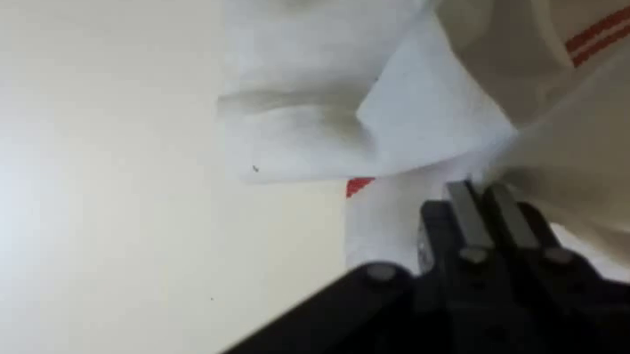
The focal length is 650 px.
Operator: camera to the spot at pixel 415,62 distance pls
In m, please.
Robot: Somewhere near 0.180 m.
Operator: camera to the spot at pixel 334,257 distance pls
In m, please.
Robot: Somewhere near 0.325 m.
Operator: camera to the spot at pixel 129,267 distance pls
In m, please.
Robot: Somewhere near 0.348 m.
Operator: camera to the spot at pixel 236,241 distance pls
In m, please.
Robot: Somewhere near 0.332 m.
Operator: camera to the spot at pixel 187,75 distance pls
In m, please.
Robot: Somewhere near 0.313 m.
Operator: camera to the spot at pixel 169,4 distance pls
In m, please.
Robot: Somewhere near 0.306 m.
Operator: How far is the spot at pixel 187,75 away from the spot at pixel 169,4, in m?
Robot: About 0.033 m, straight-line.
